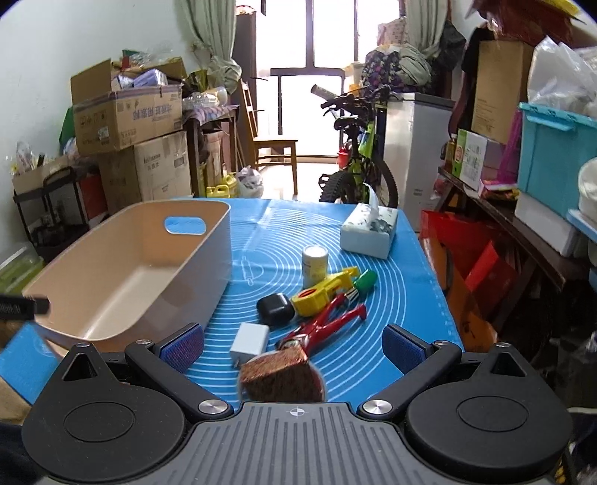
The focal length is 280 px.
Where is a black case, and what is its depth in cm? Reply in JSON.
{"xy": [275, 308], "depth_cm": 33.8}
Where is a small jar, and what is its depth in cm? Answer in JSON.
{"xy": [313, 263], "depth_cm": 37.6}
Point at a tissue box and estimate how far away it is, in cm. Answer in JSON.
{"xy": [370, 231], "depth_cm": 46.1}
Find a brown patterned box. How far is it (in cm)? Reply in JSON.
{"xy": [278, 376], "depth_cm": 20.9}
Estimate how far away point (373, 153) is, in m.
1.359
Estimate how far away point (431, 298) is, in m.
0.384
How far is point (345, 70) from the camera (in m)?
2.395
